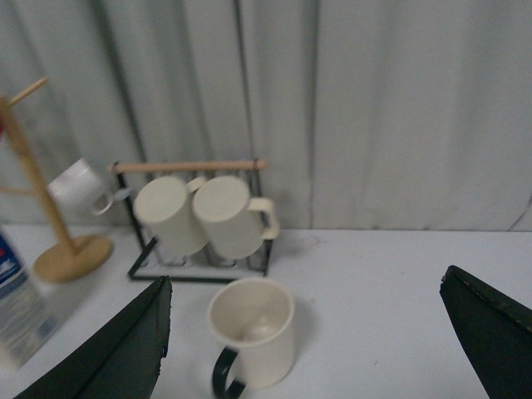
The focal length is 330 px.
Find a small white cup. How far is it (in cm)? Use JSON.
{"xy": [161, 207], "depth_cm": 42.5}
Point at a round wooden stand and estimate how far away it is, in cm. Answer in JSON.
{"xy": [56, 266], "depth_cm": 57.0}
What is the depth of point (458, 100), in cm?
44.7
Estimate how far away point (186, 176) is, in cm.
49.0
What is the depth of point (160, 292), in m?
0.090
